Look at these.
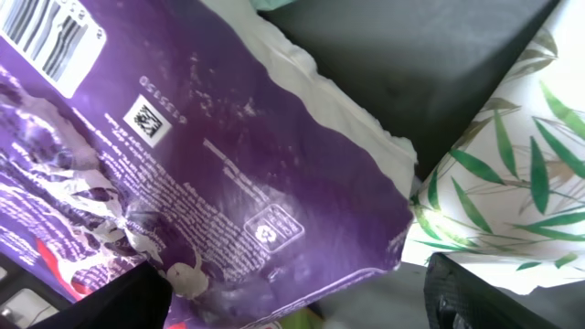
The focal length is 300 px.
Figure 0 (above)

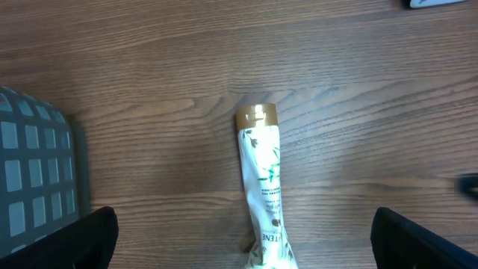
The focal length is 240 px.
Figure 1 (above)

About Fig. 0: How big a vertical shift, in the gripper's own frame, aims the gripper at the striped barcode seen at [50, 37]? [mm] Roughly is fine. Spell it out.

Up: sixty-nine millimetres.

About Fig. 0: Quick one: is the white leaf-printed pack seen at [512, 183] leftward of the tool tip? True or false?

False.

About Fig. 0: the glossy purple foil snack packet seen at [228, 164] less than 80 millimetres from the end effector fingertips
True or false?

True.

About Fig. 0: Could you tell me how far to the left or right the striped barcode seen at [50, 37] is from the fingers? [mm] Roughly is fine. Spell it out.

Left: fifty millimetres.

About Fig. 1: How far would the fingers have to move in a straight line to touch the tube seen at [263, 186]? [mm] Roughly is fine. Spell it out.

One hundred sixty-eight millimetres.

